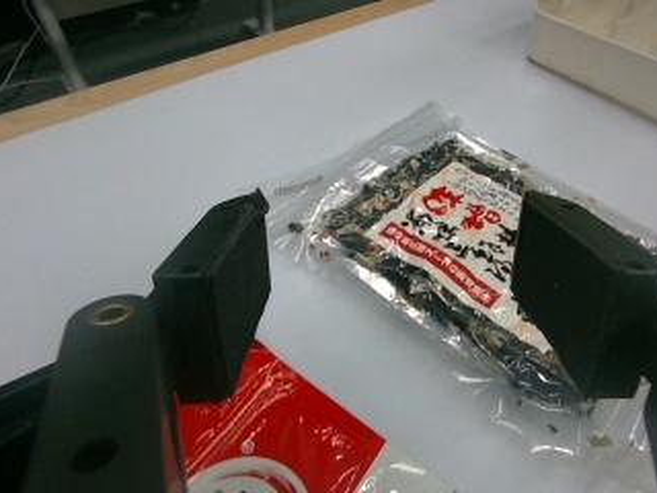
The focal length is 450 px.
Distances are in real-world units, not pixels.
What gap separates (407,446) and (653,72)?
0.364m

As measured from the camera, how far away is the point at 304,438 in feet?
0.658

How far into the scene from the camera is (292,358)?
228 millimetres

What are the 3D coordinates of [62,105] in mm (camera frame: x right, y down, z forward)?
(-237, -126, 418)

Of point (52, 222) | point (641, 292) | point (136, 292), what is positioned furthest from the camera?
point (52, 222)

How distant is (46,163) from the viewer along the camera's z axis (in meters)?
0.334

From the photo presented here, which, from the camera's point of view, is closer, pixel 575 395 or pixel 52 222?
pixel 575 395

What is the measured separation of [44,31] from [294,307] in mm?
1662

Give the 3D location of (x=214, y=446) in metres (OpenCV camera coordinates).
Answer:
(-0.049, 0.087, 0.198)

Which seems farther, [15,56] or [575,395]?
[15,56]

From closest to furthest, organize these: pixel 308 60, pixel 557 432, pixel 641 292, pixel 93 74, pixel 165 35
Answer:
pixel 641 292 < pixel 557 432 < pixel 308 60 < pixel 93 74 < pixel 165 35

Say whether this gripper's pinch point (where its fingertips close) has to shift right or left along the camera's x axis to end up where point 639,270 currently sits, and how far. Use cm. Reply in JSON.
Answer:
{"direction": "right", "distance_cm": 3.9}

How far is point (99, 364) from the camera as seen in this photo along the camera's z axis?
0.065 metres

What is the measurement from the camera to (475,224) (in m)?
0.269

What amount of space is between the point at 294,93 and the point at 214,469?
30.9cm

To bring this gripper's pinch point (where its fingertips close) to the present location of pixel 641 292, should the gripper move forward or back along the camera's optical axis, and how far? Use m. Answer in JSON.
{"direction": "back", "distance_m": 0.036}

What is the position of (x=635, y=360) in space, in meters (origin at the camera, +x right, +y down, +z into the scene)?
(0.055, 0.021, 0.075)

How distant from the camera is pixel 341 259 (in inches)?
10.13

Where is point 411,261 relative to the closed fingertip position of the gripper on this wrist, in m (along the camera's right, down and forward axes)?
(0.034, 0.013, 0.143)

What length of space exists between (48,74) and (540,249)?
203.8 centimetres

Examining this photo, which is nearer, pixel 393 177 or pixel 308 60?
pixel 393 177

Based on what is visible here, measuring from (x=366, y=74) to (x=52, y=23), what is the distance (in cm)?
144.2

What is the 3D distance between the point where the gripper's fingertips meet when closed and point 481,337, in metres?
0.136

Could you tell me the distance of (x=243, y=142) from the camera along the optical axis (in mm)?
349

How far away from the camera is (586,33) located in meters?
0.373

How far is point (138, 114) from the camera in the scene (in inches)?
14.79

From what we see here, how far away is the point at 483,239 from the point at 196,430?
0.184m
